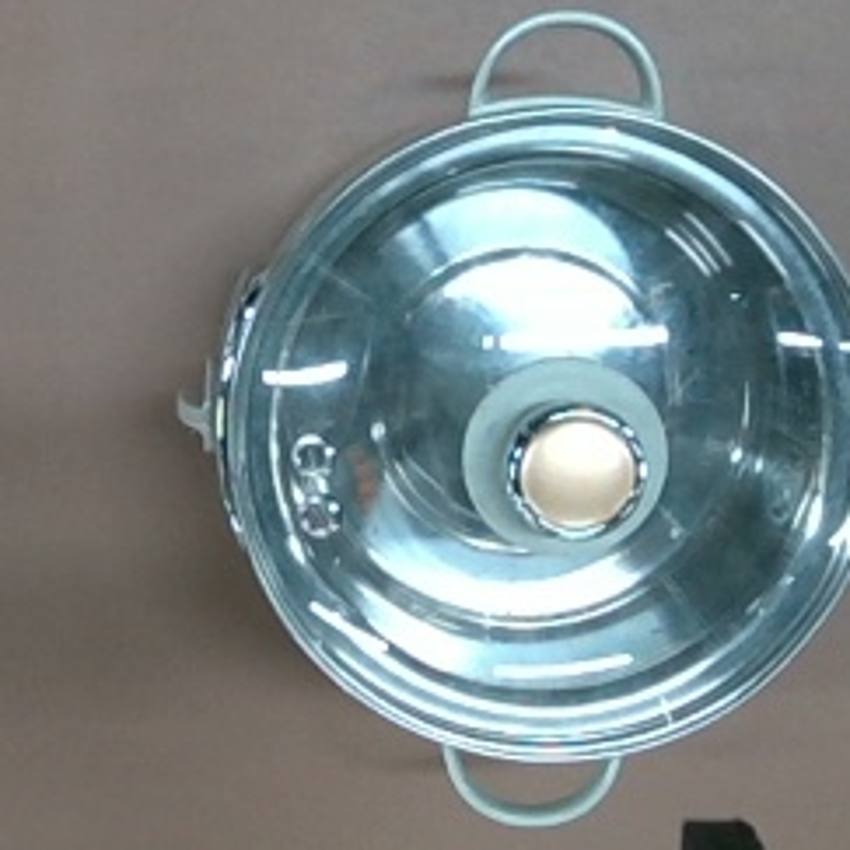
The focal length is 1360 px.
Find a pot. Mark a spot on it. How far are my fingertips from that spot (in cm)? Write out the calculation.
Where the fingertips would meet: pixel (282, 848), depth ≈ 16.4 cm
Pot: pixel (547, 452), depth ≈ 44.4 cm
Ahead = object depth − fingertip depth = 44.4 − 16.4 = 28.0 cm
Right of the fingertips ≈ 6.8 cm
Down from the fingertips ≈ -2.8 cm
Straight-line distance = √(ahead² + right² + down²) = √(28.0² + 6.8² + (-2.8)²) = 28.9 cm
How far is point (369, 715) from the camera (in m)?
0.640
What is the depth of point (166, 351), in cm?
62.1
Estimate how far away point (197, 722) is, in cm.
64.0
